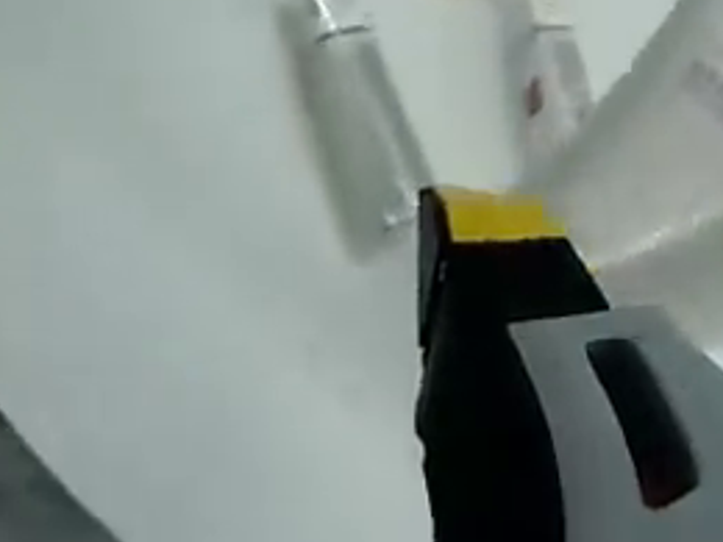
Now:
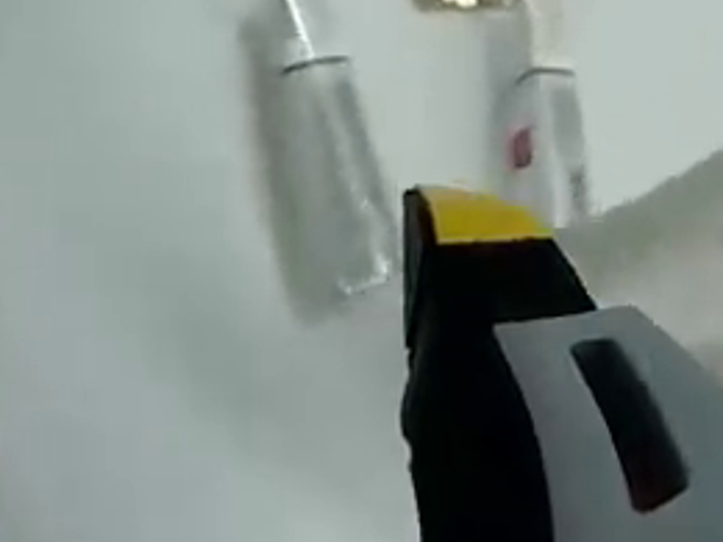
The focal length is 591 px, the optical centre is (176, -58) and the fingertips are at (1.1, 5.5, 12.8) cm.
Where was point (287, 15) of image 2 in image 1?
out of view
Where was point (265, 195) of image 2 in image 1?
[309, 152]
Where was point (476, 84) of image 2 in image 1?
[486, 48]
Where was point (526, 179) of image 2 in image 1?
[540, 121]
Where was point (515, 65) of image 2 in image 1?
[520, 27]
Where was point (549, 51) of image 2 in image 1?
[549, 12]
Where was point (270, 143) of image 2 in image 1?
[309, 108]
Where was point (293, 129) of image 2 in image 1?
[328, 88]
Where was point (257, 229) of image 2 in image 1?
[304, 181]
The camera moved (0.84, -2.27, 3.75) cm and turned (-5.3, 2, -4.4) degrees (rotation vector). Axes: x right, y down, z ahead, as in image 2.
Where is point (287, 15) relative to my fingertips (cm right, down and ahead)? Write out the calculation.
Same point in image 1: out of view, so can't triangulate
Depth: about 21.9 cm
Right of the camera = (x - centre x) * depth / focal length = (287 - 176) * 21.9 / 591 = 4.1 cm
Down from the camera = (y - centre y) * depth / focal length = (15 - (-58)) * 21.9 / 591 = 2.7 cm
From the fingertips = (right, down, depth) - fingertips = (4.1, 2.7, 21.9) - (1.1, 5.5, 12.8) = (3.0, -2.8, 9.1) cm
Between the fingers? no
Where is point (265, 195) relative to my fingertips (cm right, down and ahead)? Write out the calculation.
Same point in image 1: (309, 152)
Lens distortion: significant, but it mostly cancels in the depth
Corrected for the turn = (309, 152) rotated by (5.3, -2, 4.4) degrees = (270, 99)
Disparity in y = 99 - 195 = -96 px
Pixels from centre = 99 - (-58) = 157 px
Depth = (focal length * move down - pixels from centre * move ahead) / disparity = (591 * (-2.27) - 157 * 3.75) / (-96) = (-1341.57 - 588.75) / (-96) = -1930.32 / (-96) = 20.1 cm
Right of the camera: about 3.3 cm
Down from the camera: about 9.3 cm
From the fingertips = (right, down, depth) - fingertips = (3.3, 9.3, 20.1) - (1.1, 5.5, 12.8) = (2.2, 3.8, 7.3) cm
Between the fingers? no
